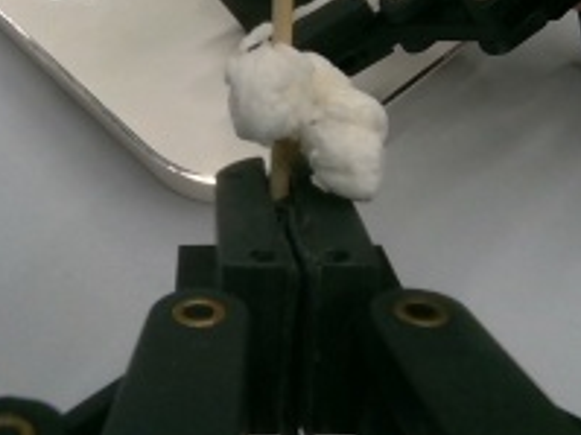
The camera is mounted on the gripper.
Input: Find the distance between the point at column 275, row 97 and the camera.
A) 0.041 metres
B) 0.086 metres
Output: B)
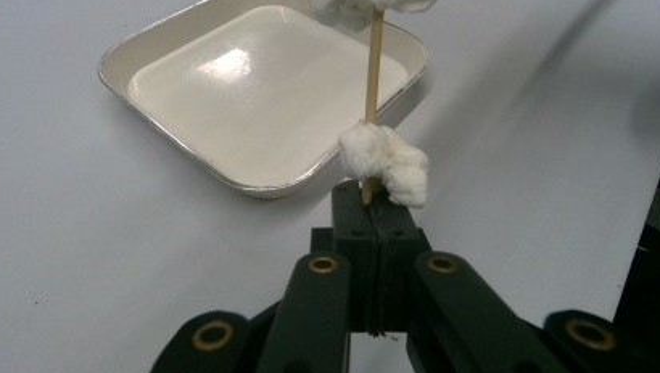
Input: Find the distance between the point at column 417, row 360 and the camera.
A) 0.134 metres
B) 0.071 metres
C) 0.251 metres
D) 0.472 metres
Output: B)
